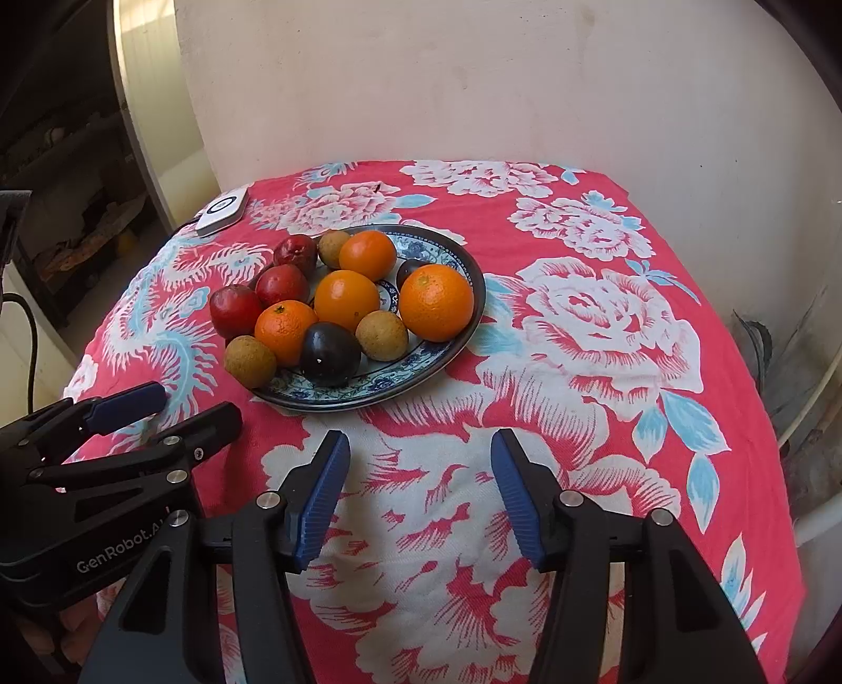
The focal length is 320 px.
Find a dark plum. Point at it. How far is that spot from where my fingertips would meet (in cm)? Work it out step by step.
Where the fingertips would meet: at (425, 443), depth ≈ 12.9 cm
Dark plum: at (331, 352), depth ≈ 13.0 cm
Forward = object depth − fingertip depth = 13.0 − 12.9 = 0.1 cm
Right of the fingertips ≈ -3.9 cm
Down from the fingertips ≈ -3.7 cm
Distance = √(forward² + right² + down²) = √(0.1² + (-3.9)² + (-3.7)²) = 5.4 cm
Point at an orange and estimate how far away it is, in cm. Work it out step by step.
Pixel: (437, 298)
Edge pixels: (409, 276), (462, 329)
Apparent size = √((462 − 409)² + (329 − 276)²) = 75 px
Actual size ≈ 3.3 cm
Depth = focal length × actual size ÷ apparent size = 320 × 3.3 ÷ 75 = 14.1 cm
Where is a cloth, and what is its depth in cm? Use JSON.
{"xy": [621, 383], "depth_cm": 13.8}
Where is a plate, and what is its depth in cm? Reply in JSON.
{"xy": [378, 381], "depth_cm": 14.2}
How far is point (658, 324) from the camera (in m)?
0.160
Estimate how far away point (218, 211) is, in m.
0.297
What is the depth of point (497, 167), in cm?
32.6
